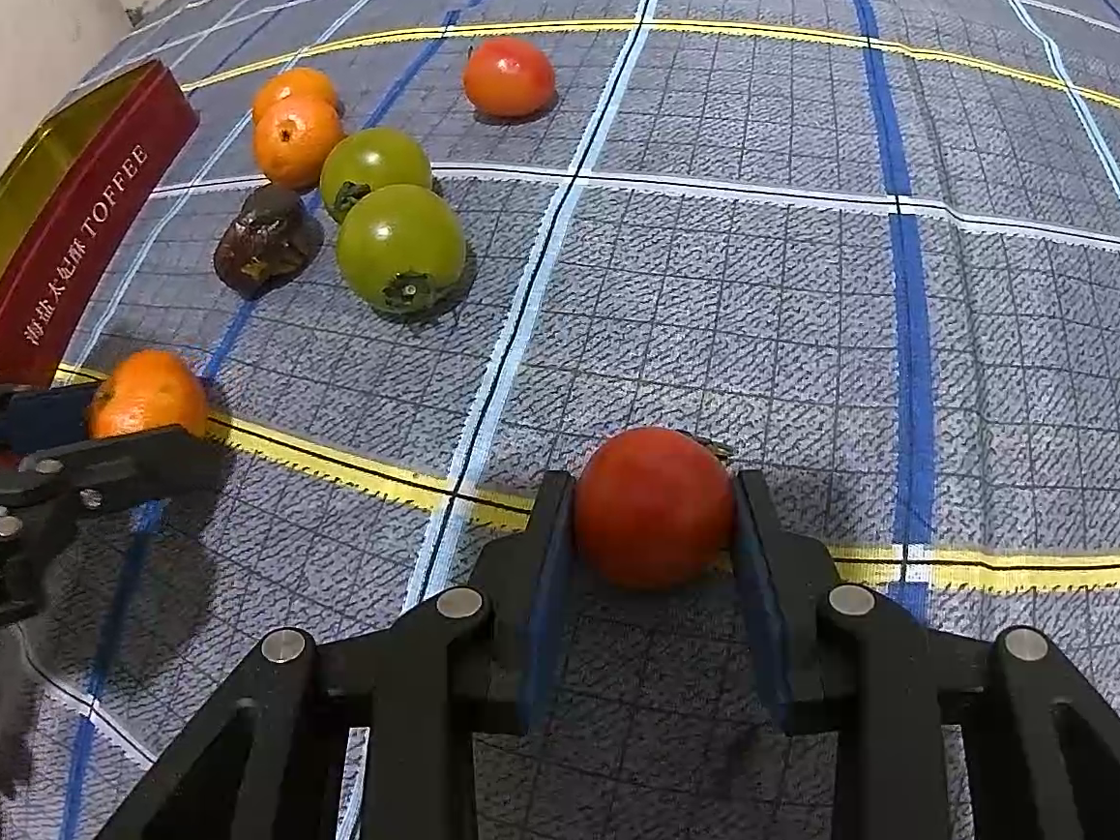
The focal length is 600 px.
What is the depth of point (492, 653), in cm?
7.0
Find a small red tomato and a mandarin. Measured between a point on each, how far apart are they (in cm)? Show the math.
Small red tomato: at (653, 508), depth ≈ 10.2 cm
Mandarin: at (148, 394), depth ≈ 11.9 cm
Offset in the image plane ≈ 13.8 cm
Depth offset = 11.9 - 10.2 = 1.7 cm
Distance = √(offset in the image plane² + depth offset²) = √(13.8² + 1.7²) = 13.9 cm
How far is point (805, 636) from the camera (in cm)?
7.2
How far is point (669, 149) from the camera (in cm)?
19.5
